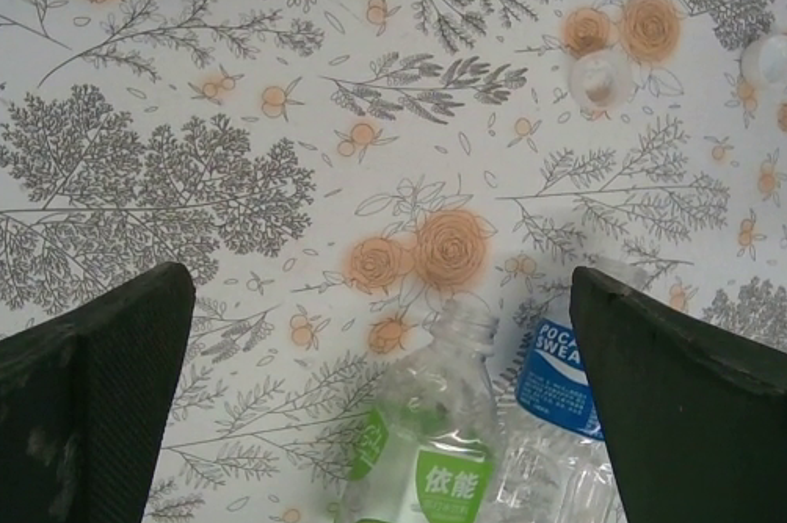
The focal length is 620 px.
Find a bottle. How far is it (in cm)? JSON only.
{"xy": [419, 476], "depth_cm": 27.8}
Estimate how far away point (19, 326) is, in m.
0.281
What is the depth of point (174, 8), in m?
0.286
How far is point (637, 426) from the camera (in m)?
0.108
